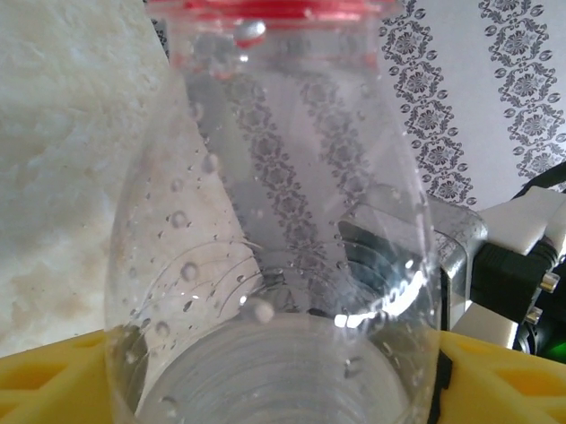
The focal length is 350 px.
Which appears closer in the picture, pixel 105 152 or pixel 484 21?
pixel 105 152

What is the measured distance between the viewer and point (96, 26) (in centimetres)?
42.2

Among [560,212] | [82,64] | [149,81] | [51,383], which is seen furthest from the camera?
[149,81]

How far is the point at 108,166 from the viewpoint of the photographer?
0.378 m

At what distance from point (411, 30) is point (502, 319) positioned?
1.609 feet

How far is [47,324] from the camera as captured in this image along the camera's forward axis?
27.3cm

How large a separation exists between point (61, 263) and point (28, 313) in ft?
0.157

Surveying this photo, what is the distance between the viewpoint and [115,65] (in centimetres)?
43.4

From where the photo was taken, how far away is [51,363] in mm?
70

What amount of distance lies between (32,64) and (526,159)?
2.130ft

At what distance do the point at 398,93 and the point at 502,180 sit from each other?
0.215 m

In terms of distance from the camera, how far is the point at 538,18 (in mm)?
483

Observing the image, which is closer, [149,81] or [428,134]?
[149,81]

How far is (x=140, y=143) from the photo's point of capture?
1.420 feet

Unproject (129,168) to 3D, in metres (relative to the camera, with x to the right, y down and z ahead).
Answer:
(-0.168, -0.048, 0.383)

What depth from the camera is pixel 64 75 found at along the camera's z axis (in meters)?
0.357

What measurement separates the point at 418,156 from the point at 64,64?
1.648ft

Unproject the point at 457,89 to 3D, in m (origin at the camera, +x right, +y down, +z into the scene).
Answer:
(0.263, -0.185, 0.533)

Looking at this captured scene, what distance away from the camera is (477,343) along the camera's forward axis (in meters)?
0.081

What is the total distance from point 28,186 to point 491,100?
0.594 metres

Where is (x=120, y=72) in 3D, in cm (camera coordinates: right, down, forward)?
(-20.4, -17.6, 44.0)

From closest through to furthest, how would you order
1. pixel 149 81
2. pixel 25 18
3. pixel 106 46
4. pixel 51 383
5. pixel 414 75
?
pixel 51 383, pixel 25 18, pixel 106 46, pixel 149 81, pixel 414 75
